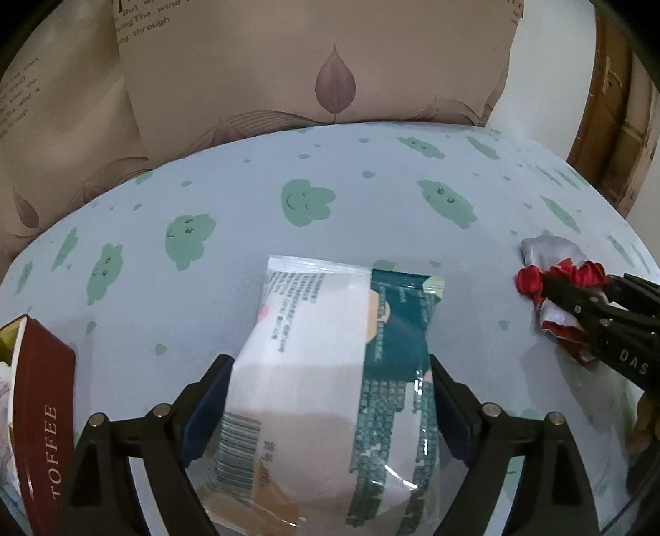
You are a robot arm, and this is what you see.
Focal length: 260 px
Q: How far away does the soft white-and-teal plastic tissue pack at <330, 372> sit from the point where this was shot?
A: 7.7 centimeters
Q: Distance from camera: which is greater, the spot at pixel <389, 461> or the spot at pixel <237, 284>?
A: the spot at pixel <237, 284>
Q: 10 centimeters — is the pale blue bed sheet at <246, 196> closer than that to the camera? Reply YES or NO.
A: NO
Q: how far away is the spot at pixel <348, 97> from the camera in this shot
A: 28.3 centimeters
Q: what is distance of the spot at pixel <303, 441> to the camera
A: 6.2 centimeters
